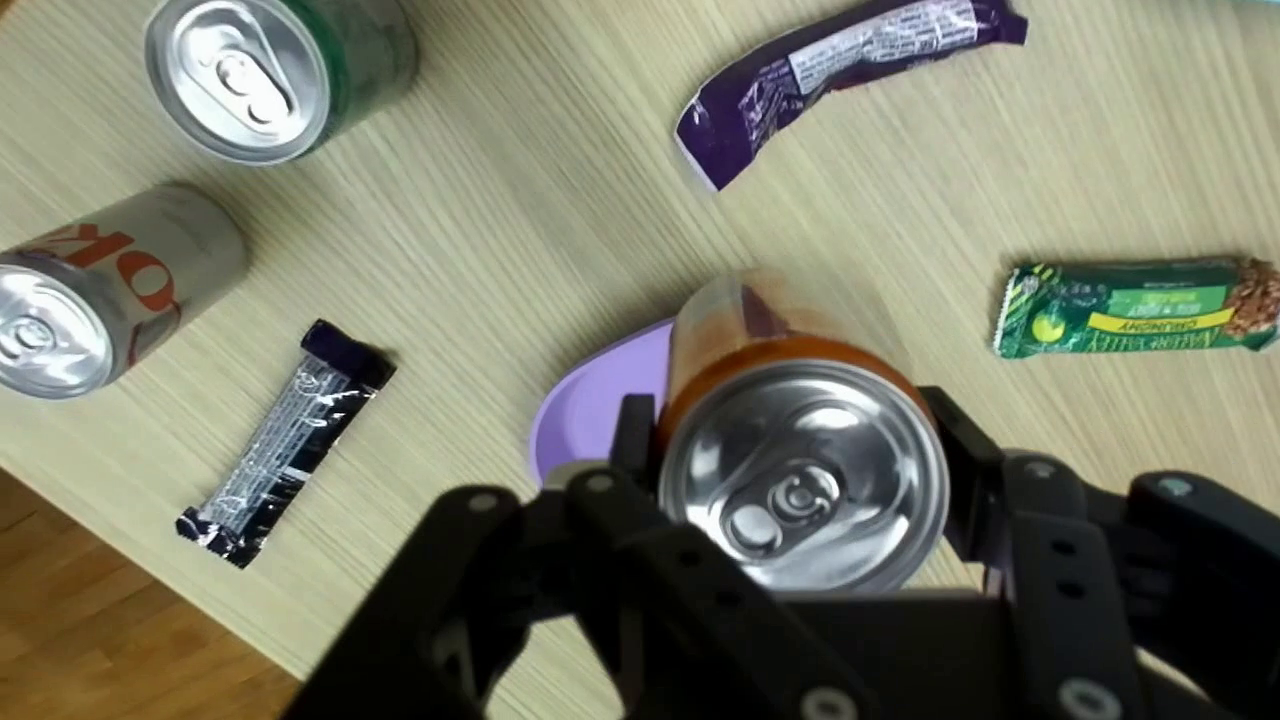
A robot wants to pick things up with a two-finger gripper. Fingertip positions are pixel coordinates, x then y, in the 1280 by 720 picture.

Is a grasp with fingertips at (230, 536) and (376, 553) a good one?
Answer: No

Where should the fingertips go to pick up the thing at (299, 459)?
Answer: [[240, 418], [336, 473]]

